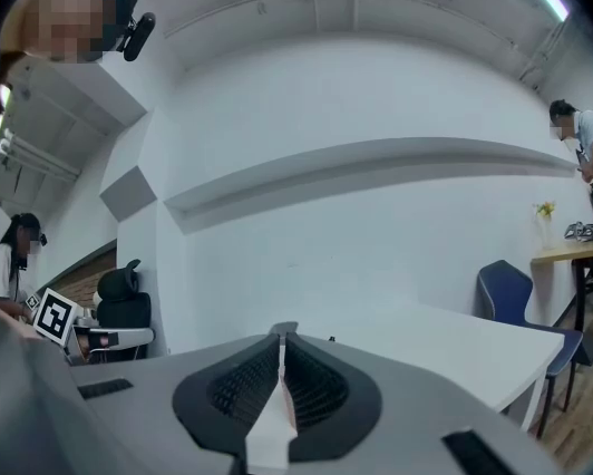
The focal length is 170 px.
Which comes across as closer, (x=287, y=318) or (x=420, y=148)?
(x=287, y=318)

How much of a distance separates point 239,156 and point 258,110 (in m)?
0.33

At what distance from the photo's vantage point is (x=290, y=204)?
0.84 meters

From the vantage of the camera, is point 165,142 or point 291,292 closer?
point 291,292

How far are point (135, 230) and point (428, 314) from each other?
5.140 feet

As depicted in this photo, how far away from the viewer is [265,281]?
2.486 ft

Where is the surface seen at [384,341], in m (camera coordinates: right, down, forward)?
(0.402, 0.461, 0.633)

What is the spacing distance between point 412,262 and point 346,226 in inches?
14.31

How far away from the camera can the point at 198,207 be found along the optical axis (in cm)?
90.0

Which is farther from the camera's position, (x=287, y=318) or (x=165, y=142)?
(x=165, y=142)

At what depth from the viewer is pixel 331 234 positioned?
2.553 feet

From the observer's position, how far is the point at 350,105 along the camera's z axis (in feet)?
2.47

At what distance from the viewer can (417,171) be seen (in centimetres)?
81.3

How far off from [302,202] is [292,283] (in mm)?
398

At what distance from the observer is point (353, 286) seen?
712mm

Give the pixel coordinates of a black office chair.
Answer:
(126, 287)

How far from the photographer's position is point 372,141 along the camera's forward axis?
2.264 ft

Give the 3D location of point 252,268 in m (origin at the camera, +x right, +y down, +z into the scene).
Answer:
(-0.211, 0.146, 0.780)
